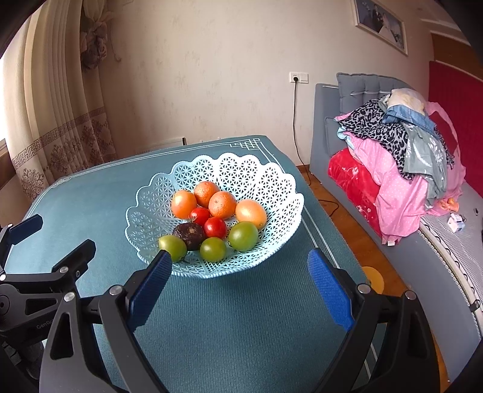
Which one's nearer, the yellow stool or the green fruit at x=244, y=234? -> The green fruit.
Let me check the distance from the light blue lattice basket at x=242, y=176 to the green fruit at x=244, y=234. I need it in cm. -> About 12.1 cm.
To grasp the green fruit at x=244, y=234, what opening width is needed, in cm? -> About 3.3 cm.
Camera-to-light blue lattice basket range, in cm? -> About 29.6 cm.
